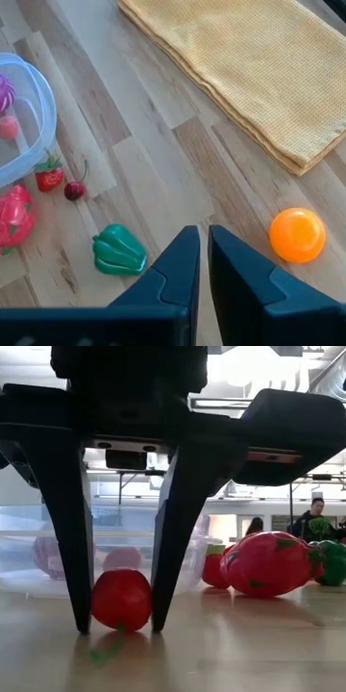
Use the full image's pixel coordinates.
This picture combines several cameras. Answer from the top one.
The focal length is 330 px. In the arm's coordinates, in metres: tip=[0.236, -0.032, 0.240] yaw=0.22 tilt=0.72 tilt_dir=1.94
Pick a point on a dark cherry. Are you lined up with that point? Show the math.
Dark cherry: pixel (75, 190)
Going straight down, the gripper lands at: (213, 285)
Offset right in the picture ≈ -0.158 m
Offset up in the picture ≈ 0.107 m
Picture right, in the arm's axes = (cos(yaw), sin(yaw)) = (cos(0.22), sin(0.22)) = (0.976, 0.218)
Picture up, in the arm's axes = (-sin(yaw), cos(yaw)) = (-0.218, 0.976)
Move = offset right × picture right + offset up × picture up = -0.158 × (0.976, 0.218) + 0.107 × (-0.218, 0.976) = (-0.178, 0.070) m
New position = tip + move = (0.236, -0.032) + (-0.178, 0.070) = (0.058, 0.038) m
Length of the move = √((-0.178)² + 0.070²) = 0.191 m
Lined up (within 0.02 m)? 0.191 ≥ 0.02, so no
